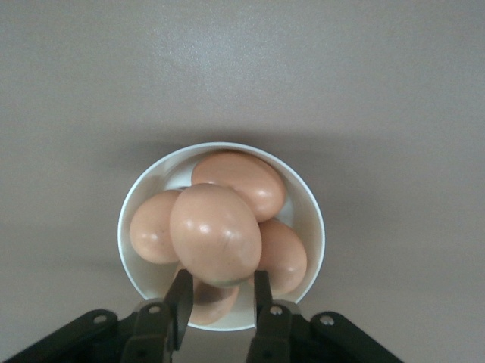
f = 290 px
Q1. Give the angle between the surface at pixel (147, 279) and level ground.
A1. 54 degrees

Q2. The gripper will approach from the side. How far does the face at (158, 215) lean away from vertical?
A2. 44 degrees

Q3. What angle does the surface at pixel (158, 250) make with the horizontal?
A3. 8 degrees

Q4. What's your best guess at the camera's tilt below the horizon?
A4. 75 degrees

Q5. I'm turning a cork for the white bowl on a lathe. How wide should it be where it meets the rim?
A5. 11.1 cm

